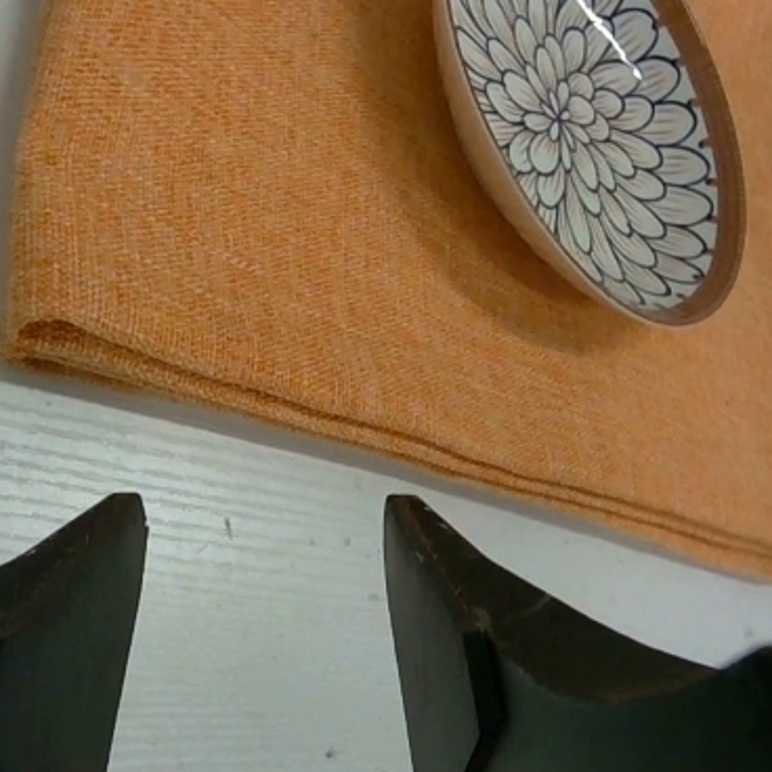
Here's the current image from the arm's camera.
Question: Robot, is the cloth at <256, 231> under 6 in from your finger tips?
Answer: yes

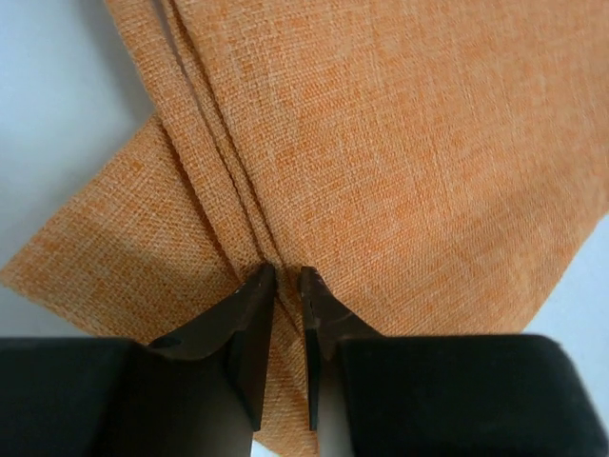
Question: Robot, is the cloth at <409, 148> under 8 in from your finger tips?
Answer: yes

